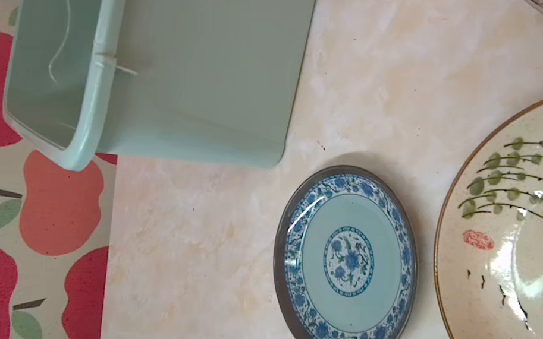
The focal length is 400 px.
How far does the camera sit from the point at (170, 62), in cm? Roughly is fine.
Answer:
31cm
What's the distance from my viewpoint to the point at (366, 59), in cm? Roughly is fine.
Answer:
35cm
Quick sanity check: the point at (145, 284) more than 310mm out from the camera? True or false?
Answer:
true
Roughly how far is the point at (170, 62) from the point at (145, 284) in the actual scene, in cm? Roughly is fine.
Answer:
40cm
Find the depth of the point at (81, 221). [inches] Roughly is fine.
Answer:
31in
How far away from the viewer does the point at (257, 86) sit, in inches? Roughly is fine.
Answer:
15in
